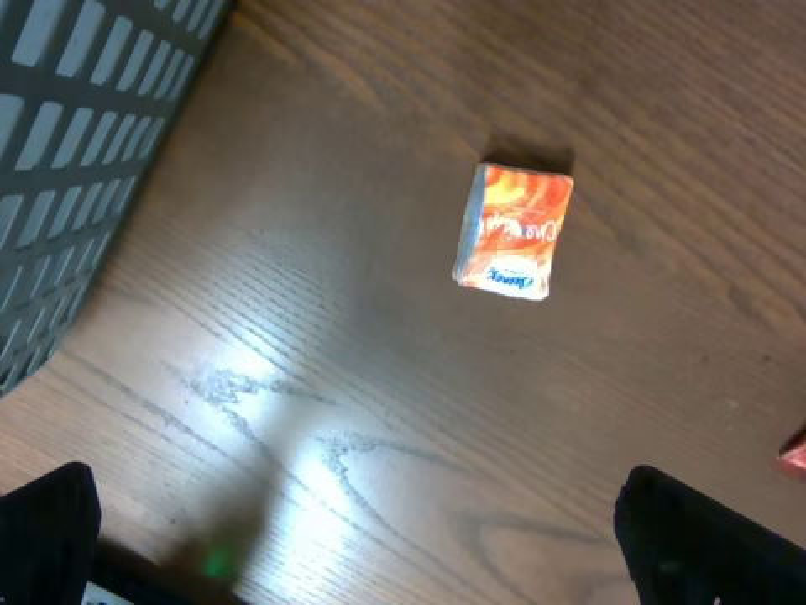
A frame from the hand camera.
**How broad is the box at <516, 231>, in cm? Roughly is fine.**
6 centimetres

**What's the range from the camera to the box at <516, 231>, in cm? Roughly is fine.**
32 centimetres

